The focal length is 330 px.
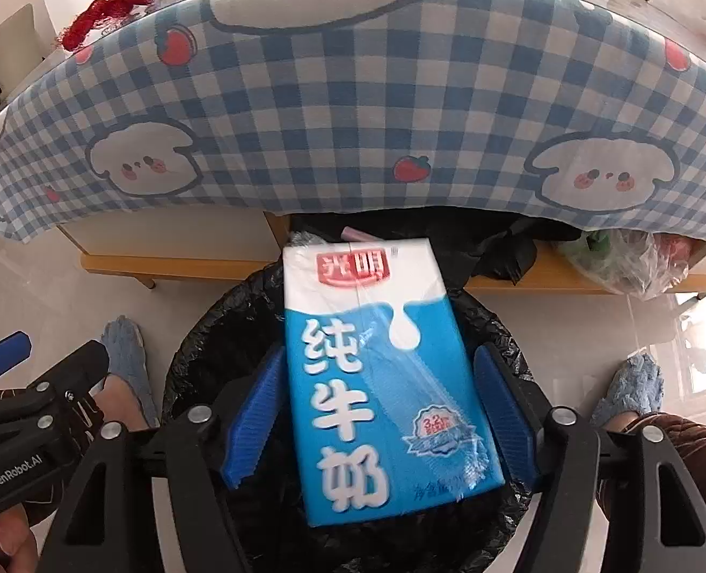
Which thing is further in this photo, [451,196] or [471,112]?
[451,196]

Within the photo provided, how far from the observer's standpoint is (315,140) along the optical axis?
177 millimetres

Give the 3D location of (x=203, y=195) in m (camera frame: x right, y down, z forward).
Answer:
(-0.117, -0.068, 0.231)

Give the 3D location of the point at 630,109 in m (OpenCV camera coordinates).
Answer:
(0.152, -0.097, 0.115)

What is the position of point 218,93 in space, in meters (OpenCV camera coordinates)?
(-0.077, -0.103, 0.148)

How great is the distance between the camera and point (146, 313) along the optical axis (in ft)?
1.82

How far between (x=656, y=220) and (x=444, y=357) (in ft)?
0.83

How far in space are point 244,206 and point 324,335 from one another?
169 millimetres

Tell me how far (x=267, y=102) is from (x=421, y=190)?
0.369 ft

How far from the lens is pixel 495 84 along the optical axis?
0.13 meters

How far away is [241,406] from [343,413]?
32mm

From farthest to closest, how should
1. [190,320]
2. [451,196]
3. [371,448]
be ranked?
[190,320] > [451,196] > [371,448]

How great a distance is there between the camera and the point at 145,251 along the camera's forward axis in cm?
38.8

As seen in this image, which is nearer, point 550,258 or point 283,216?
point 283,216

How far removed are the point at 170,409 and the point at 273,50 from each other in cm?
24.6

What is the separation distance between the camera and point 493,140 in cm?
16.3

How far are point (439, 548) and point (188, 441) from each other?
22.4 centimetres

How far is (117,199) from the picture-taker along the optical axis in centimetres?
23.8

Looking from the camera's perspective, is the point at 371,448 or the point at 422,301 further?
the point at 422,301

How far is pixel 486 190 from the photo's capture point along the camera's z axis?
7.98 inches

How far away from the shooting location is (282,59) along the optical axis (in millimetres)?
130

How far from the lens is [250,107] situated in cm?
15.7

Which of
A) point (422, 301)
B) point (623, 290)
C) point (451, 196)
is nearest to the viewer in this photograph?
point (422, 301)
